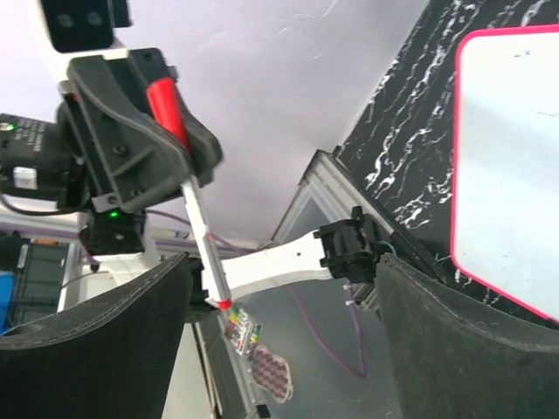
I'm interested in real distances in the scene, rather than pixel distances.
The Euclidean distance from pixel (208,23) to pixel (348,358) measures 620mm.
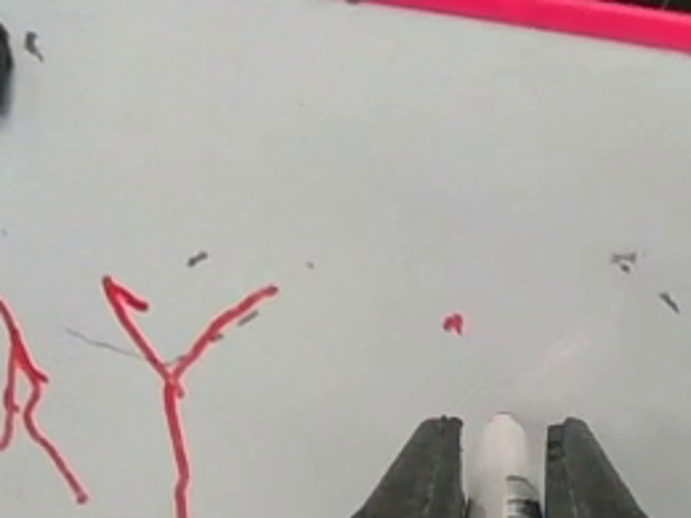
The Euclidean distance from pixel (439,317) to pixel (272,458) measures 40mm.
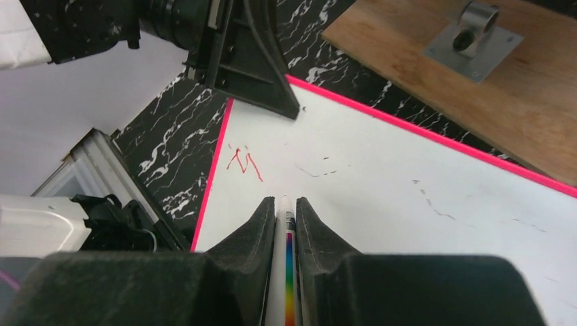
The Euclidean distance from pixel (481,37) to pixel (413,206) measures 310mm.
